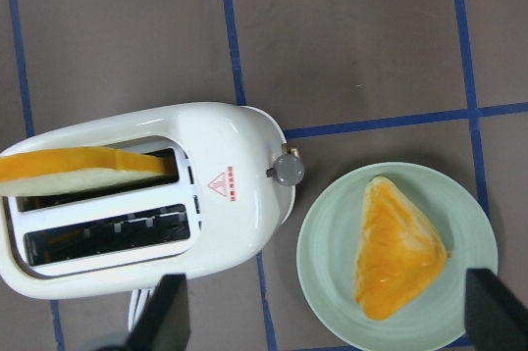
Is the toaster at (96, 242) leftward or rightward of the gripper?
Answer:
Looks like left.
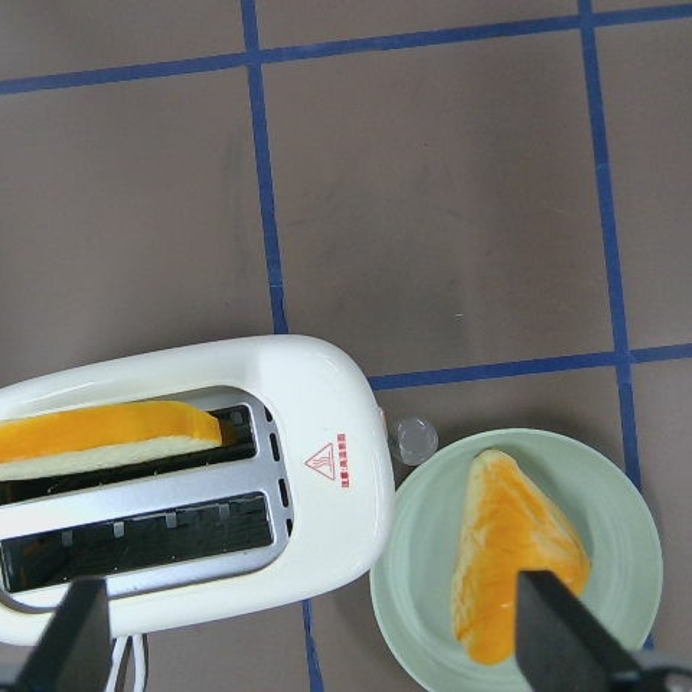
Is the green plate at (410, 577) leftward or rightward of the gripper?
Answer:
Looks like right.
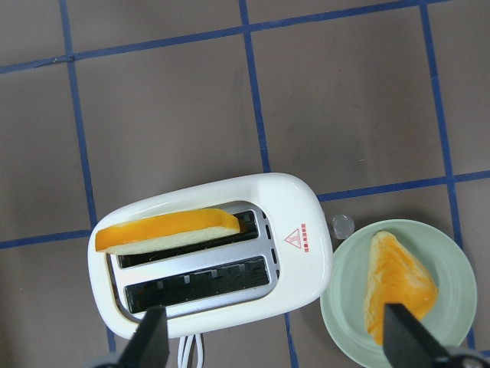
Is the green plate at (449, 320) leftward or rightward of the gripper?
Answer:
Looks like right.
